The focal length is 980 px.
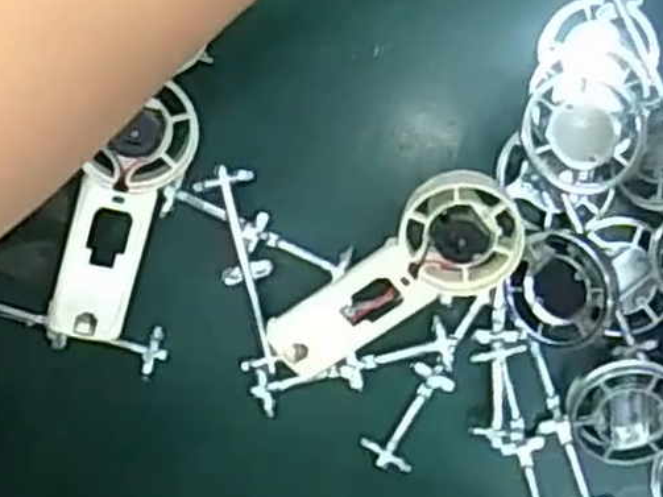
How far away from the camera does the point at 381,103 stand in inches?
13.23

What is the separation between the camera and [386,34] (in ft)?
1.091

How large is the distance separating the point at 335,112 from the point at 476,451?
0.126 metres

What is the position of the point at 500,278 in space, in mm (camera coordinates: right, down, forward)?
(56, 10, 321)

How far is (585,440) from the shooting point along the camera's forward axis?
325mm

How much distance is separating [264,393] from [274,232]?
0.055 meters

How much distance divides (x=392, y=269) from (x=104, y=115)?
0.104 m

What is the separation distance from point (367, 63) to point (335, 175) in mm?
40

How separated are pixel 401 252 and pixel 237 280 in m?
0.057

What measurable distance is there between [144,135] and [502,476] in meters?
0.166

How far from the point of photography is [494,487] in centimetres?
33.7

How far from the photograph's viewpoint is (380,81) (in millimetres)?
335

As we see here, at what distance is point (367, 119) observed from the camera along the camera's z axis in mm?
337

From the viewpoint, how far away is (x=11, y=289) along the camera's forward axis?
36.0 centimetres

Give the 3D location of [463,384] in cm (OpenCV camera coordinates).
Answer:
(4.5, 4.6, 33.6)

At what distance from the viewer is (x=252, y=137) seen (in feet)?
1.117

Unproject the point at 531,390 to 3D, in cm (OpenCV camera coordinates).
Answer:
(6.8, 4.8, 33.3)

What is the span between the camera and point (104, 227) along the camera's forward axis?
1.076 feet
